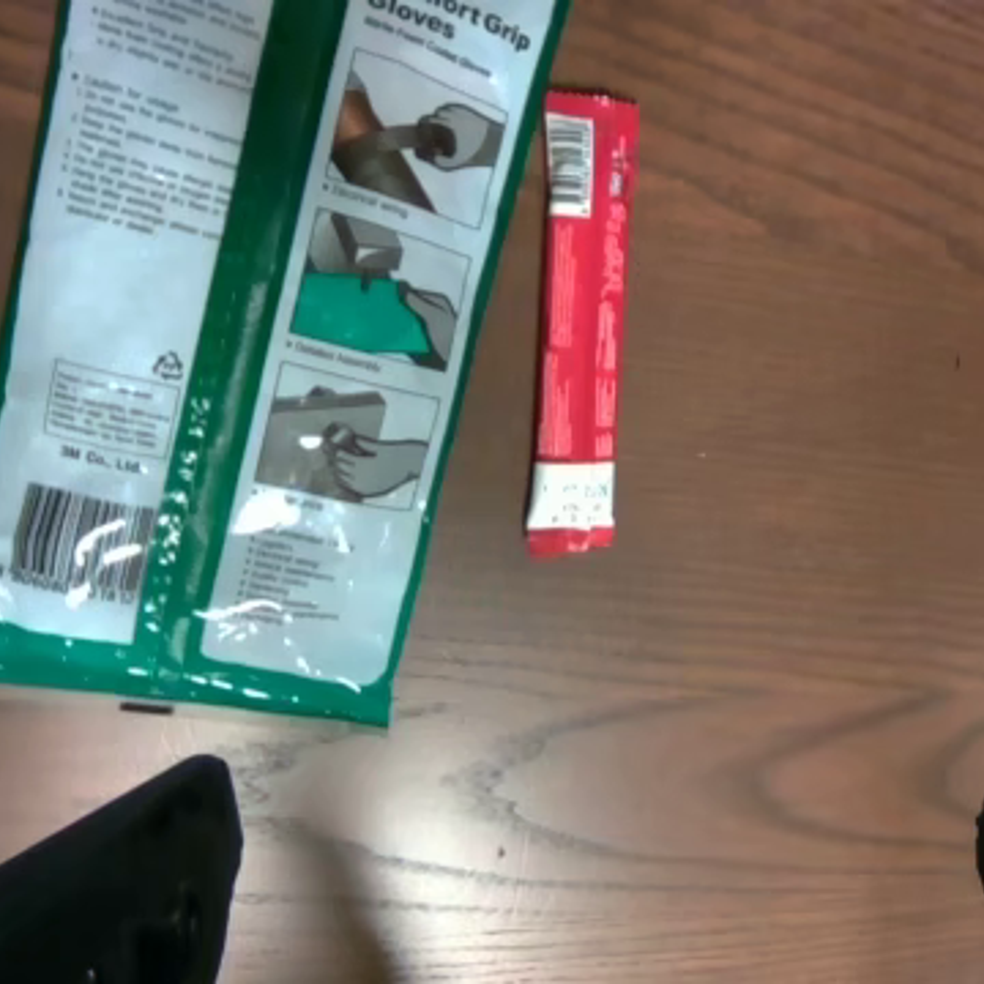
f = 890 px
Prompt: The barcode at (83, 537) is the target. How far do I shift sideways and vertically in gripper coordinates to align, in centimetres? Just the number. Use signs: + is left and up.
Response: [+15.6, -5.6]

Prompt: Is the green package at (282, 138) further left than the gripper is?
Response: Yes.

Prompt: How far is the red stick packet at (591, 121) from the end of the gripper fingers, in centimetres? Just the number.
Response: 25.2

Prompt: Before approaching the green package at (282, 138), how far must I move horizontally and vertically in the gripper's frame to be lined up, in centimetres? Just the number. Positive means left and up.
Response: [+9.4, +5.2]

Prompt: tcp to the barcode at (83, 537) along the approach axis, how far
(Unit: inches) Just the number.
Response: 6.3

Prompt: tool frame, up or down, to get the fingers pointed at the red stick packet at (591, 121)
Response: up

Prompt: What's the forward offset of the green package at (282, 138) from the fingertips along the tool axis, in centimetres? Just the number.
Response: 20.7

